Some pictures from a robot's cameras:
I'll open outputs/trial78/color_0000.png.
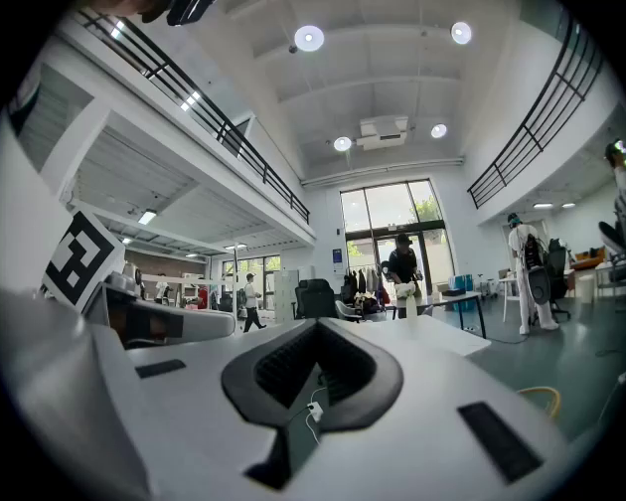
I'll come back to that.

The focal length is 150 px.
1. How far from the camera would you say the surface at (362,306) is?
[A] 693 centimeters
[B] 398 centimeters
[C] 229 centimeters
[B]
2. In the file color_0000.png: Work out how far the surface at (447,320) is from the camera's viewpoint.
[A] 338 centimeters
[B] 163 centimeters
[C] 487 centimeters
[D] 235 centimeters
[D]
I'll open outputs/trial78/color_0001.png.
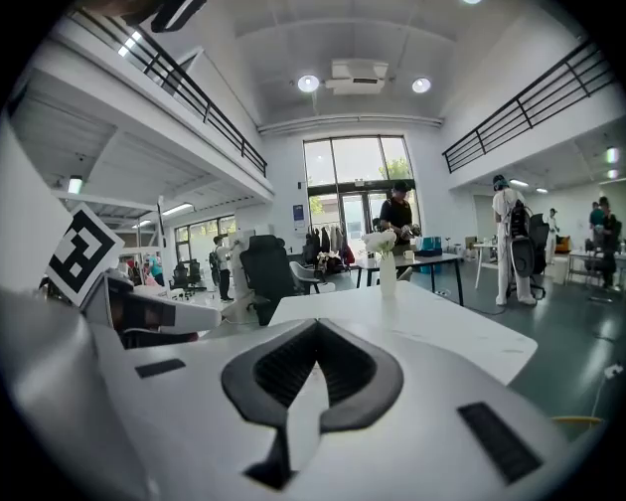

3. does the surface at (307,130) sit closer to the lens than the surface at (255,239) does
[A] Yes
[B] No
[B]
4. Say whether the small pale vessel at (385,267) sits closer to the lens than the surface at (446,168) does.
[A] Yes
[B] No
[A]
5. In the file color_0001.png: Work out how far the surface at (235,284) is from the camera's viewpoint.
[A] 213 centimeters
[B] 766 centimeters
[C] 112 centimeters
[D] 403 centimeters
[D]
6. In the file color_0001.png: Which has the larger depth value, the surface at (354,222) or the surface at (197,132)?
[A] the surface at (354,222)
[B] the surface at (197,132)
[A]
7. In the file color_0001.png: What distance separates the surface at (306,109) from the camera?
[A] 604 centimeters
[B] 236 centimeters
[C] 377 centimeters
[C]
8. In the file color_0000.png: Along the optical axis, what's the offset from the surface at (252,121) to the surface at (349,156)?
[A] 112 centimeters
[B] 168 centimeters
[B]
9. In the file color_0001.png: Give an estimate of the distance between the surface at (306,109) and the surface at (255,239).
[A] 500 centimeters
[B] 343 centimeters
[A]
